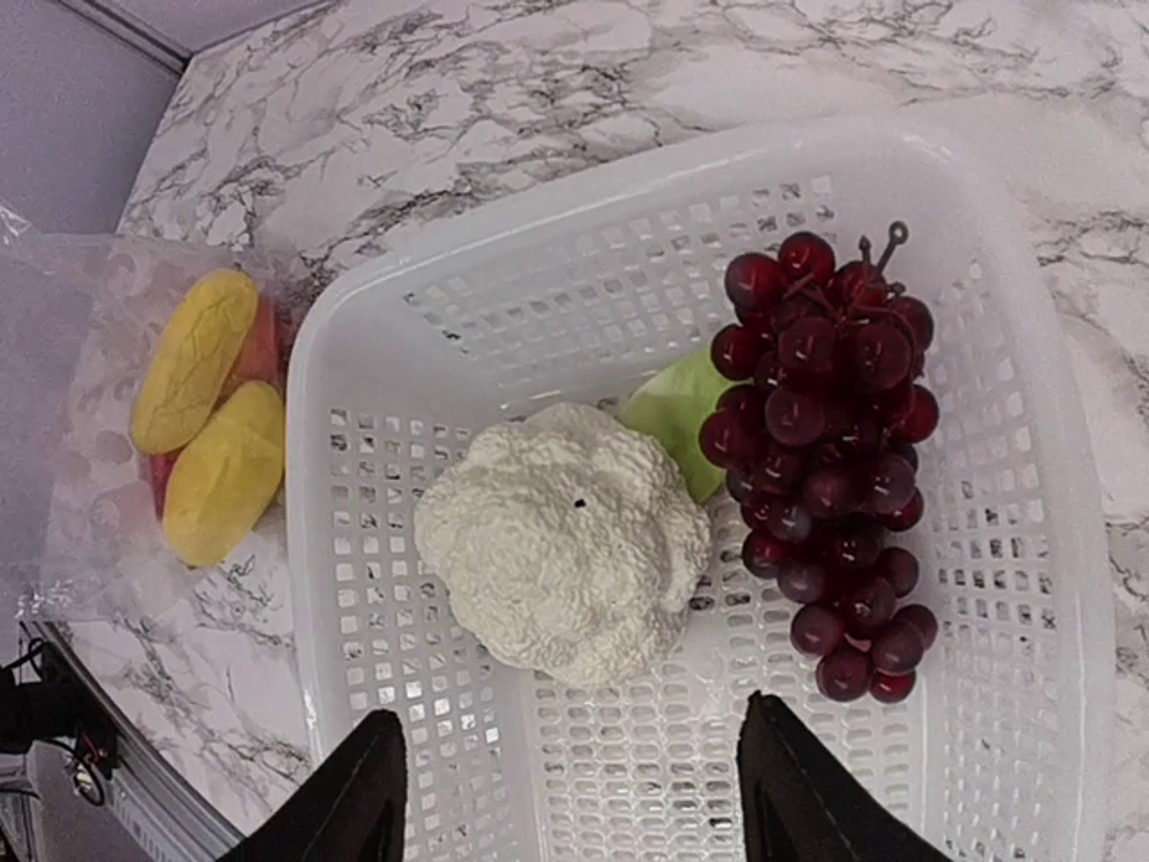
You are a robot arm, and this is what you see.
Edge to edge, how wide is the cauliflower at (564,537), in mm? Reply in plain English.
A gripper closing on the cauliflower at (564,537) needs an opening of about 102 millimetres.

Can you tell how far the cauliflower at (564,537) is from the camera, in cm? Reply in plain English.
The estimated depth of the cauliflower at (564,537) from the camera is 21 centimetres.

